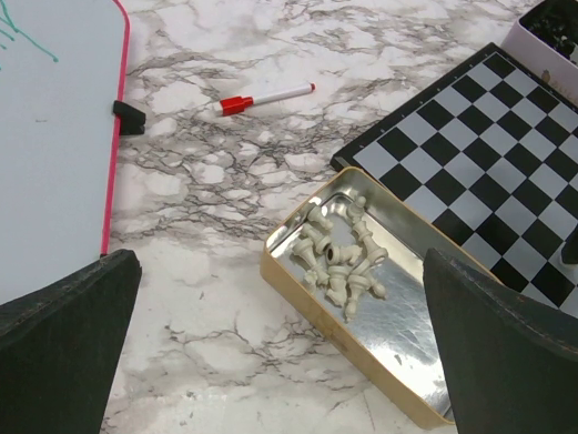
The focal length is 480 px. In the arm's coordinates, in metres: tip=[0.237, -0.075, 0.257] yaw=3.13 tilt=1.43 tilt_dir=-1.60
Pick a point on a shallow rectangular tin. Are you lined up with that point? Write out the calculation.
Shallow rectangular tin: pixel (385, 340)
Where the gripper would land if it went straight down: (244, 398)
Error right in the picture: about 0.111 m
Error up in the picture: about 0.046 m
Picture right, in the arm's axes = (cos(yaw), sin(yaw)) = (cos(3.13), sin(3.13)) = (-1.000, 0.012)
Picture up, in the arm's axes = (-sin(yaw), cos(yaw)) = (-0.012, -1.000)
Move = error right * picture right + error up * picture up = 0.111 * (-1.000, 0.012) + 0.046 * (-0.012, -1.000) = (-0.112, -0.045) m
Goal = tip + move = (0.237, -0.075) + (-0.112, -0.045) = (0.125, -0.120) m
Length of the move = sqrt((-0.112)^2 + (-0.045)^2) = 0.121 m
Lined up (within 0.02 m)? 0.121 >= 0.02, so no
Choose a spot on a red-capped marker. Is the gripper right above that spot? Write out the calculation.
Red-capped marker: pixel (231, 104)
Where the gripper would land if it went straight down: (244, 398)
Error right in the picture: about -0.029 m
Error up in the picture: about 0.270 m
Picture right, in the arm's axes = (cos(yaw), sin(yaw)) = (cos(3.13), sin(3.13)) = (-1.000, 0.012)
Picture up, in the arm's axes = (-sin(yaw), cos(yaw)) = (-0.012, -1.000)
Move = error right * picture right + error up * picture up = -0.029 * (-1.000, 0.012) + 0.270 * (-0.012, -1.000) = (0.026, -0.270) m
Goal = tip + move = (0.237, -0.075) + (0.026, -0.270) = (0.263, -0.345) m
Length of the move = sqrt(0.026^2 + (-0.270)^2) = 0.271 m
Lined up (within 0.02 m)? 0.271 >= 0.02, so no
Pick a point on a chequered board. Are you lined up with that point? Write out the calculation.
Chequered board: pixel (479, 153)
Where the gripper would land if it went straight down: (244, 398)
Error right in the picture: about 0.223 m
Error up in the picture: about 0.233 m
Picture right, in the arm's axes = (cos(yaw), sin(yaw)) = (cos(3.13), sin(3.13)) = (-1.000, 0.012)
Picture up, in the arm's axes = (-sin(yaw), cos(yaw)) = (-0.012, -1.000)
Move = error right * picture right + error up * picture up = 0.223 * (-1.000, 0.012) + 0.233 * (-0.012, -1.000) = (-0.226, -0.230) m
Goal = tip + move = (0.237, -0.075) + (-0.226, -0.230) = (0.011, -0.305) m
Length of the move = sqrt((-0.226)^2 + (-0.230)^2) = 0.322 m
Lined up (within 0.02 m)? 0.322 >= 0.02, so no
